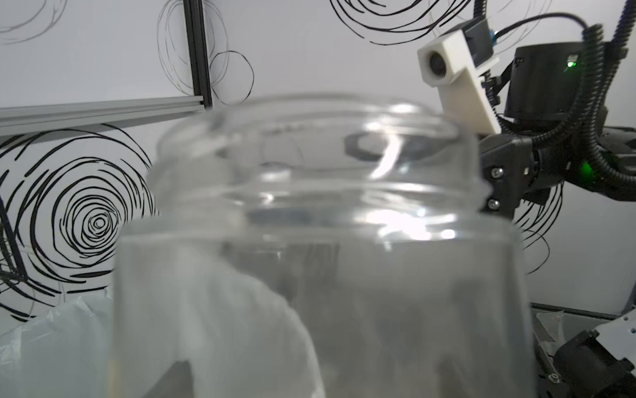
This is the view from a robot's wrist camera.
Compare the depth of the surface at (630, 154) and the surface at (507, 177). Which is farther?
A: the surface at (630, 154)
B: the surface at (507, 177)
A
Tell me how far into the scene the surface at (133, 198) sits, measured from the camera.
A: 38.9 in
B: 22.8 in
B
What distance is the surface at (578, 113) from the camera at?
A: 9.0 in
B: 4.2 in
A
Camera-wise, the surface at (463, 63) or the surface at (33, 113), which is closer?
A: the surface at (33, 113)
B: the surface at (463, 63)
B
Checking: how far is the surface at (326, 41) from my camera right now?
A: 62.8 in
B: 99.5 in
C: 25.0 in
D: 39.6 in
C
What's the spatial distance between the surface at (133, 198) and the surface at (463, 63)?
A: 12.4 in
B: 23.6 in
B
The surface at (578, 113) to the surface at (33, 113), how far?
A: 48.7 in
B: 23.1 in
B
